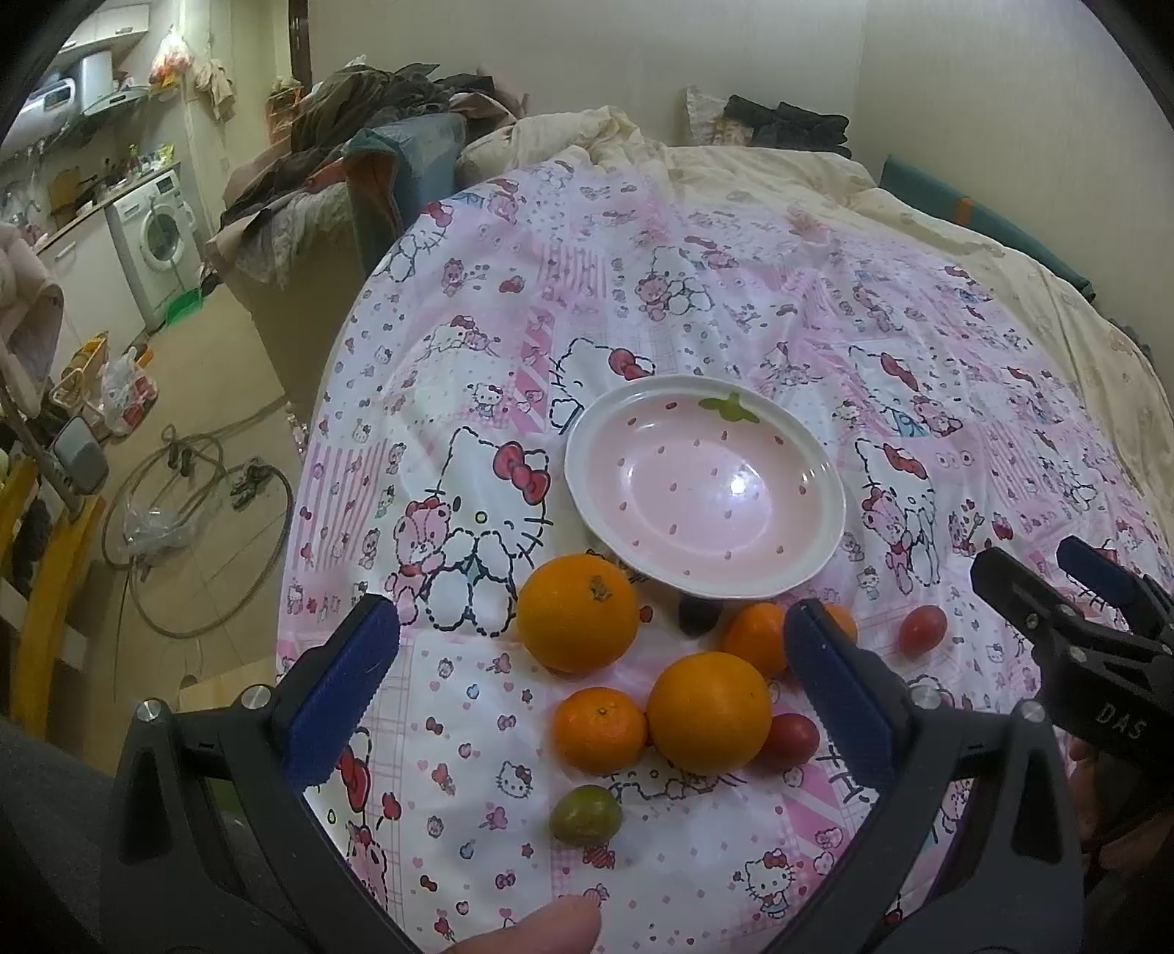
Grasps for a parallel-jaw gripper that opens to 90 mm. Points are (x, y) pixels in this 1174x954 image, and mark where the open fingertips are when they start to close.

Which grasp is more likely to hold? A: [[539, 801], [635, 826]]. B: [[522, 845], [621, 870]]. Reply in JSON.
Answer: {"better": "A", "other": "slips"}

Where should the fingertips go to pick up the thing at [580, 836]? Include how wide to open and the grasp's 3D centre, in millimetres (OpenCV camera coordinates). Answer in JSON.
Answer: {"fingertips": [[542, 798], [625, 839]], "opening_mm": 44, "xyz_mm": [-2, 160, 162]}

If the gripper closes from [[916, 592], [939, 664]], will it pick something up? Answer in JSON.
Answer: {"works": true}

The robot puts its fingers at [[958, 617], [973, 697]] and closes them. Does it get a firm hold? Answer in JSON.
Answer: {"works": false, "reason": "misses"}

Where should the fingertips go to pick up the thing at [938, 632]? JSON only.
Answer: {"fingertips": [[908, 597], [938, 661]]}

